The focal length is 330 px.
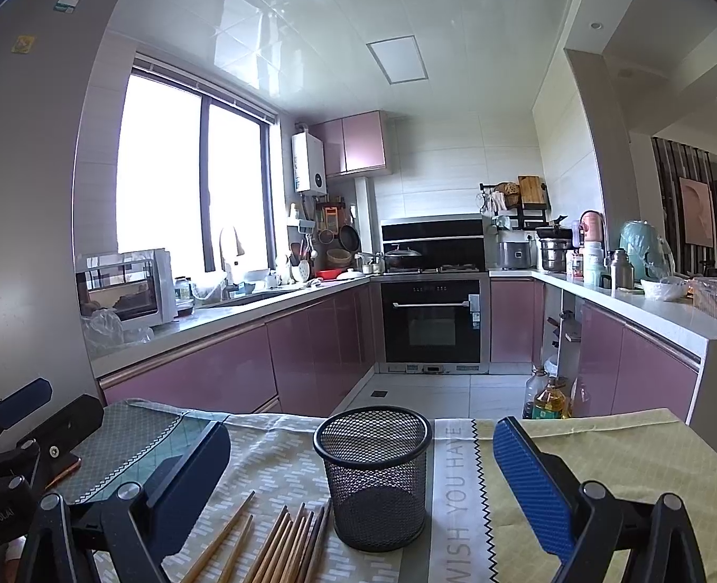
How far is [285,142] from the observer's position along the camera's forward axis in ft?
8.090

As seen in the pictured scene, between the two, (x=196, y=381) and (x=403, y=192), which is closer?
(x=196, y=381)

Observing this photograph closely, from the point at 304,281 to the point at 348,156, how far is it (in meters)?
1.226

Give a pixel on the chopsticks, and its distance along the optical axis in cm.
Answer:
(273, 571), 17.4 cm

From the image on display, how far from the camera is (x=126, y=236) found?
123.4 centimetres

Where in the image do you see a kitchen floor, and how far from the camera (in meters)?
(411, 396), 2.087 meters

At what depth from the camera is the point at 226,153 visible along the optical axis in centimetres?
201.3

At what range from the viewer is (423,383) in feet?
7.445

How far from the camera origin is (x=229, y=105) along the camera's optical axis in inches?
75.40

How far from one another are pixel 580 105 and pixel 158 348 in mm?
2262

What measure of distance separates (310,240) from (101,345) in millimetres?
2159

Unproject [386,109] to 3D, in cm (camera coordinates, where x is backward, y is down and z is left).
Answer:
(-258.3, -164.3, -24.4)

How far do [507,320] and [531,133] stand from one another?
5.795 ft

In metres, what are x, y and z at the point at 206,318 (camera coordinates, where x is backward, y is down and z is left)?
(-1.000, 0.079, 0.509)

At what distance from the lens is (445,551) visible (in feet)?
0.613

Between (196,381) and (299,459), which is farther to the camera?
(196,381)

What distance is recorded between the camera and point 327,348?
5.871 ft

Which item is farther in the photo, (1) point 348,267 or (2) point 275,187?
(1) point 348,267

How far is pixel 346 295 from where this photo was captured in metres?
2.110
